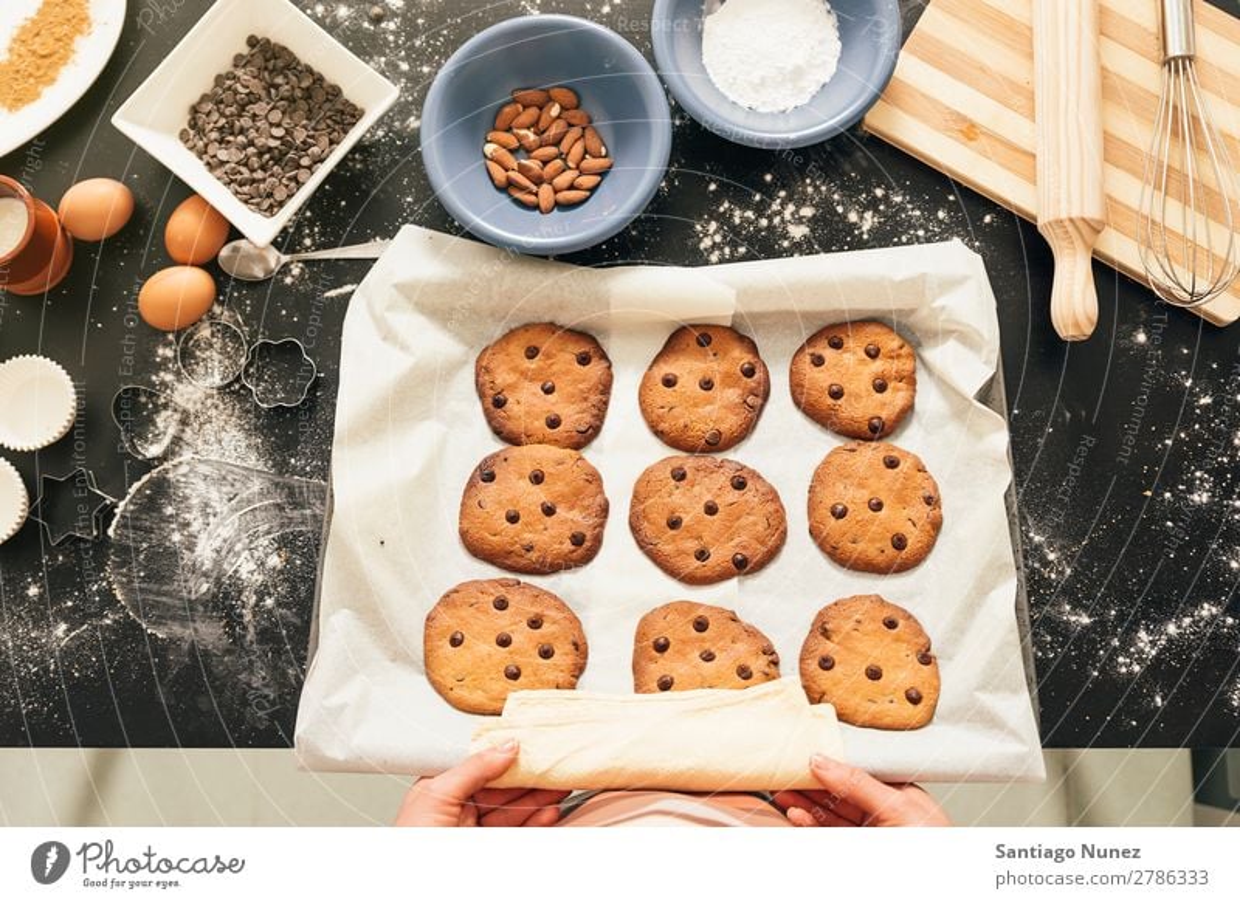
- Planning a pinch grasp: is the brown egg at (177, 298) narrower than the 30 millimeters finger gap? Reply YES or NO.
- NO.
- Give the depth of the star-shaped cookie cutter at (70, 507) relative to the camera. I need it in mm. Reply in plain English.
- The distance between the lens and the star-shaped cookie cutter at (70, 507) is 1085 millimeters.
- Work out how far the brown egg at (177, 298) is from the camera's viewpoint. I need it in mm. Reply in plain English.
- The brown egg at (177, 298) has a depth from the camera of 1066 millimeters.
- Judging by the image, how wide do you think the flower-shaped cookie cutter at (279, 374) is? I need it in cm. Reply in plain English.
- Edge to edge, the flower-shaped cookie cutter at (279, 374) spans 4.8 centimeters.
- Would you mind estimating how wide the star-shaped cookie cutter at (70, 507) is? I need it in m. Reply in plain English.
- The real-world width of the star-shaped cookie cutter at (70, 507) is close to 0.058 meters.
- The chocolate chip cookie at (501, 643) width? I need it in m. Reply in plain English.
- The span of the chocolate chip cookie at (501, 643) from edge to edge is 0.106 meters.
